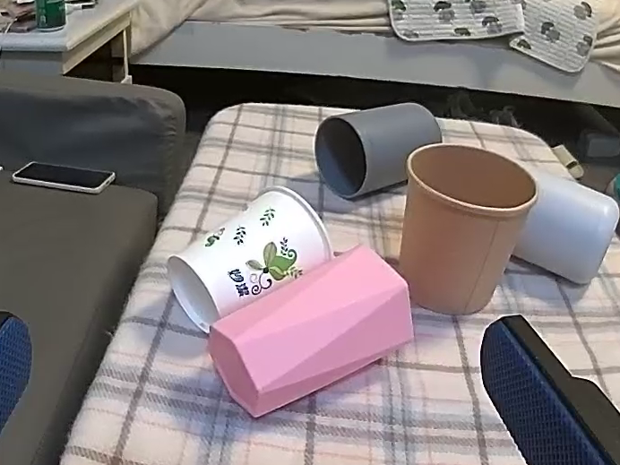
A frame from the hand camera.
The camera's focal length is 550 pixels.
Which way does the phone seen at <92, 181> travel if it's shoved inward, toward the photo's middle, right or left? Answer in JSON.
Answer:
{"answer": "right"}
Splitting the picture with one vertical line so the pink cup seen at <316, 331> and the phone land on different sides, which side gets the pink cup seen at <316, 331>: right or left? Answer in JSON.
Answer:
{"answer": "right"}
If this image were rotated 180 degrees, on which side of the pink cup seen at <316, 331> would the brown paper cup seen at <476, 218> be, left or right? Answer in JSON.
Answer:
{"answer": "left"}
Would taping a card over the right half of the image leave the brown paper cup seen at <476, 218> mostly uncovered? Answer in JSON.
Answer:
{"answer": "no"}
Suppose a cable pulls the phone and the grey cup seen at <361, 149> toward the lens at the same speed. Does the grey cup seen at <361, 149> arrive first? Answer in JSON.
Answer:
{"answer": "yes"}
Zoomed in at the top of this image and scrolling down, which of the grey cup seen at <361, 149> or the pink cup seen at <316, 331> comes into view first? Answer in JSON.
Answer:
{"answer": "the grey cup"}
